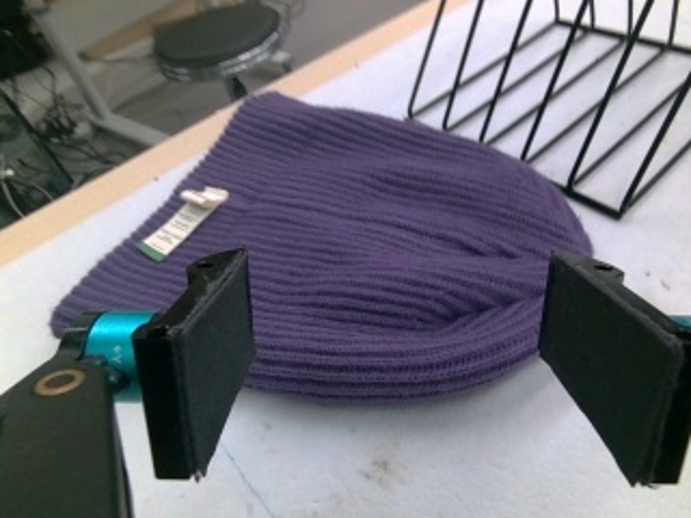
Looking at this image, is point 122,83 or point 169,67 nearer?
point 169,67

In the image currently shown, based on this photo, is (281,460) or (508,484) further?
(281,460)

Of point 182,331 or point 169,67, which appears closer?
point 182,331

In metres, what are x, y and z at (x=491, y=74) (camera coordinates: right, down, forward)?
(0.117, -0.148, 0.373)

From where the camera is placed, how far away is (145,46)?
2267 mm

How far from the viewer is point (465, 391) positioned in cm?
20.4

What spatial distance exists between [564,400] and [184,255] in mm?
204

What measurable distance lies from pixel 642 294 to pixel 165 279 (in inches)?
9.51

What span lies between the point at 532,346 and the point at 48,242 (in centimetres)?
31.3

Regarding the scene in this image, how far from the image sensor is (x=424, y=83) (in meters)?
0.381

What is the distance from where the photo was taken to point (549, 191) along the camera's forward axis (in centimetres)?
24.8

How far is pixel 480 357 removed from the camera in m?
0.187

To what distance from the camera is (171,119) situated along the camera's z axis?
1.764m

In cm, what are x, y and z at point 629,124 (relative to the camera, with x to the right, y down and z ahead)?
(18.8, -8.9, 30.5)

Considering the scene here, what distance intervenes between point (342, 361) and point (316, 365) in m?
0.012

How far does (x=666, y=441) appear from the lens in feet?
0.232

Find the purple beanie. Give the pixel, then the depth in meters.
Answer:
(370, 268), 0.223 meters

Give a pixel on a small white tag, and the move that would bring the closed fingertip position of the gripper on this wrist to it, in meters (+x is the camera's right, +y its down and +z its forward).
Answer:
(186, 221), offset (-0.106, -0.030, 0.168)

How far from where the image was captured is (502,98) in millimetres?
349
